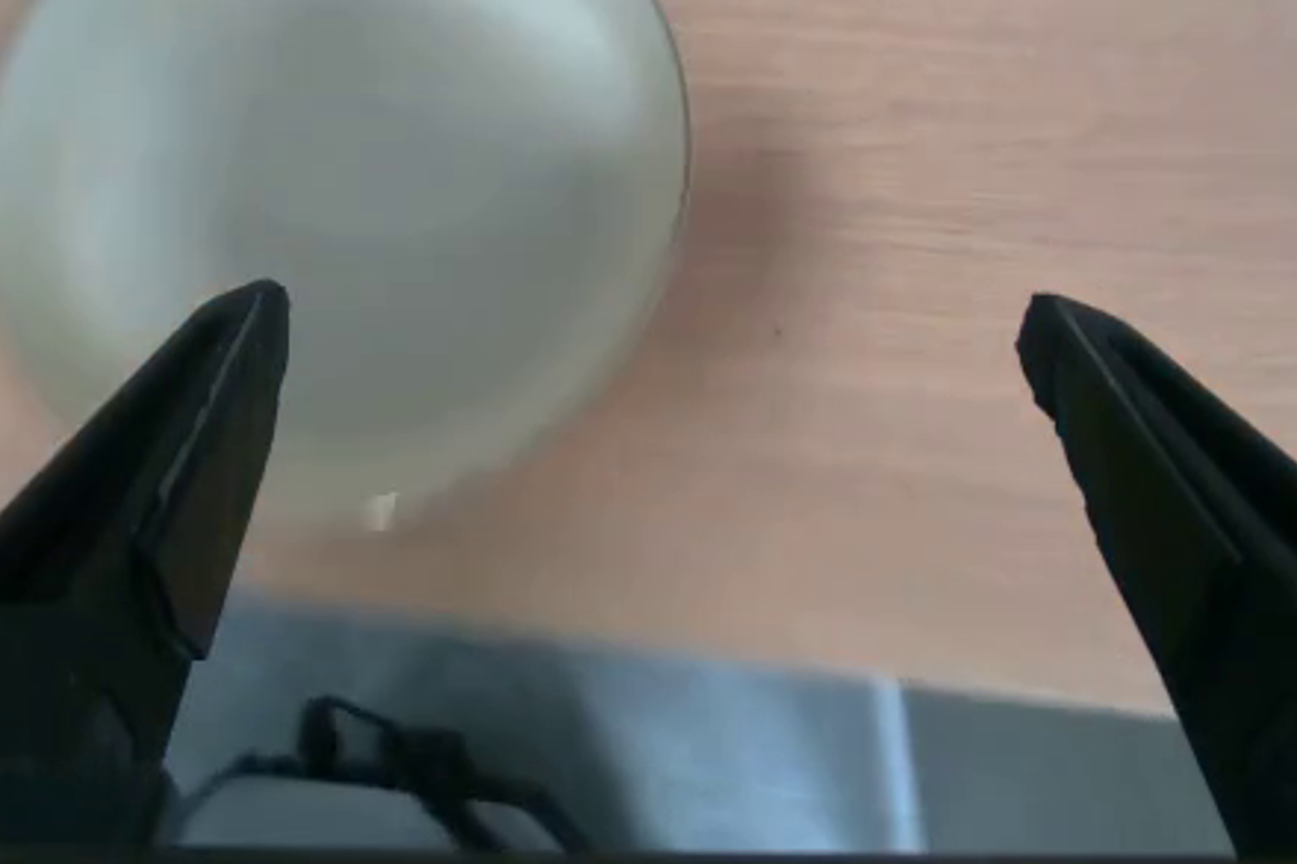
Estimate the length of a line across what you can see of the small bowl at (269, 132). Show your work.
Actual span ~ 15.1 cm
Endpoints: (21, 23), (652, 300)
Apparent span = sqrt((652 - 21)**2 + (300 - 23)**2) = 689 px
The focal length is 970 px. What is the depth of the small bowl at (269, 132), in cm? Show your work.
Distance from the camera = focal length * actual span / apparent span = 970 * 15.1 / 689 = 21.3 cm
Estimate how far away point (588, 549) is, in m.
0.212
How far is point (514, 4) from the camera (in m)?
0.222
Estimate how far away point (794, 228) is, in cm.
21.8
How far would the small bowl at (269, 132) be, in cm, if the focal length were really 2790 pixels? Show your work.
Distance from the camera = focal length * actual span / apparent span = 2790 * 15.1 / 689 = 61.1 cm
